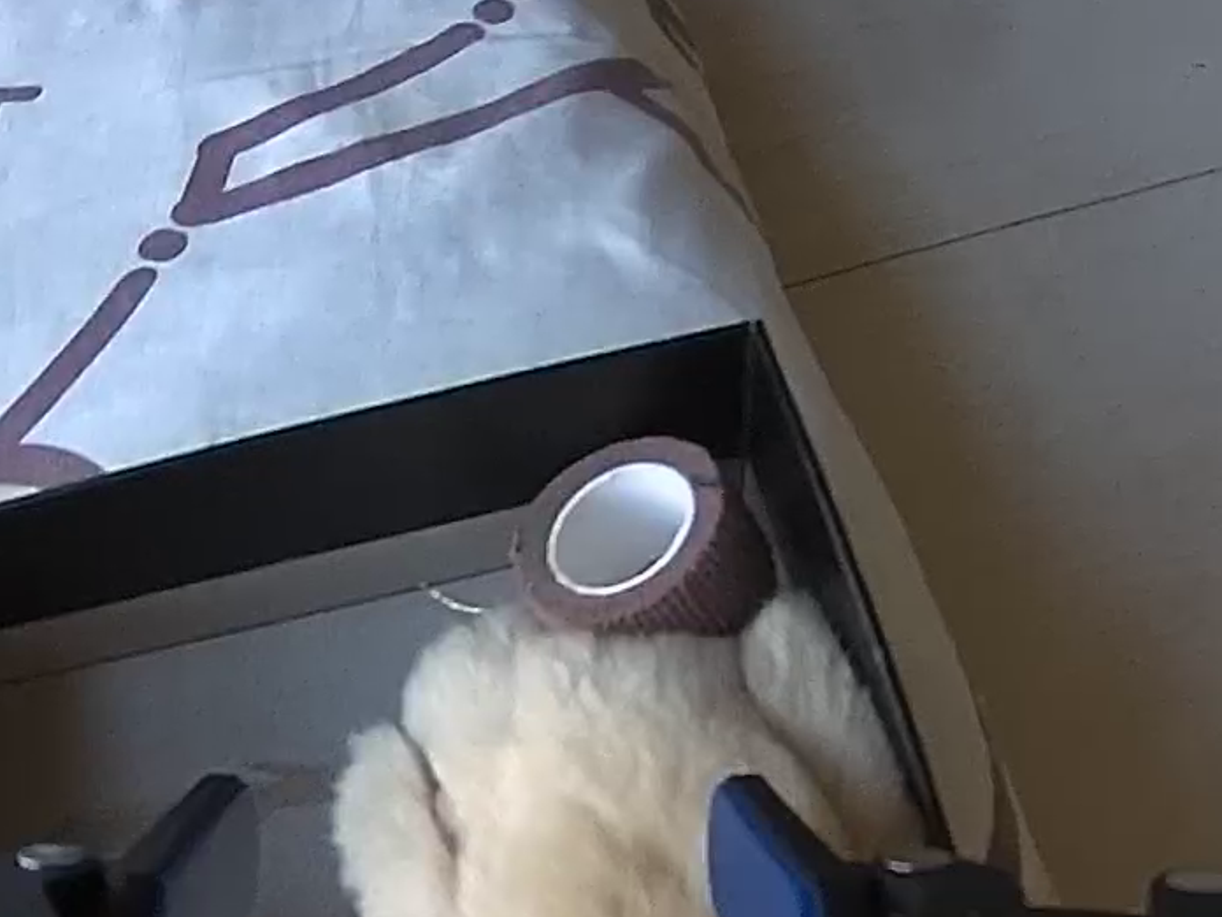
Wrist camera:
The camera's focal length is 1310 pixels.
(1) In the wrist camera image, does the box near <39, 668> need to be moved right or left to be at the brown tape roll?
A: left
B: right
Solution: B
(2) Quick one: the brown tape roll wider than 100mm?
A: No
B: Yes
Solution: A
